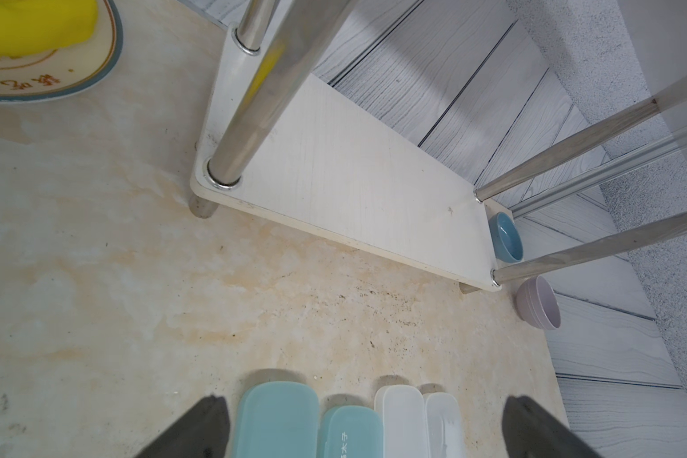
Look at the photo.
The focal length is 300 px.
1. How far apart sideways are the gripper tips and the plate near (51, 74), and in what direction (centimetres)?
24.3 cm left.
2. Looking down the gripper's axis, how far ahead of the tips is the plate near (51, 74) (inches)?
8.1 in.
